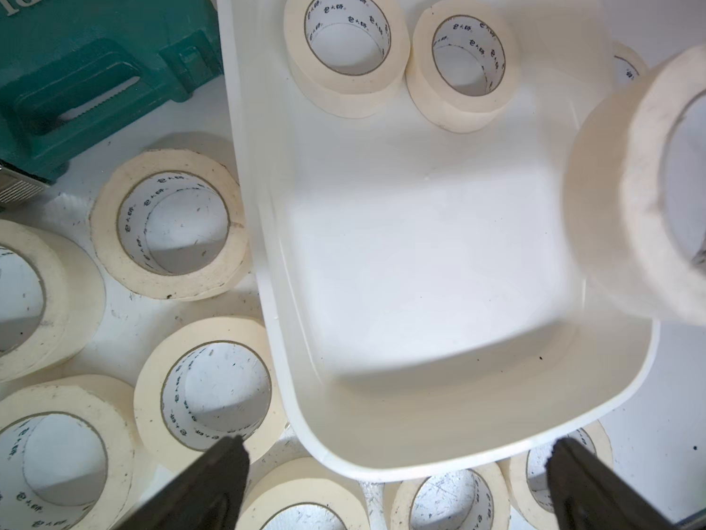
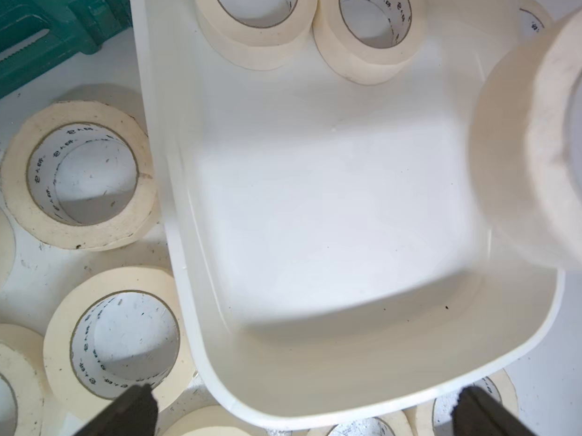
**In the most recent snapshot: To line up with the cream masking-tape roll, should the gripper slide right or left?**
left

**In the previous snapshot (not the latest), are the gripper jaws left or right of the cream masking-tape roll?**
right

